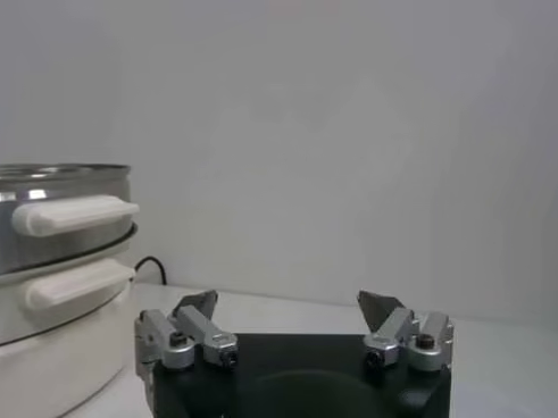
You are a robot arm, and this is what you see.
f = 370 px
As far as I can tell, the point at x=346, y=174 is twenty-two inches from the camera.
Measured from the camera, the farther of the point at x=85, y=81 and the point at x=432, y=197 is the point at x=85, y=81.
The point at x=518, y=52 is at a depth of eighteen inches.
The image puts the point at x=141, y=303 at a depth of twenty-three inches.
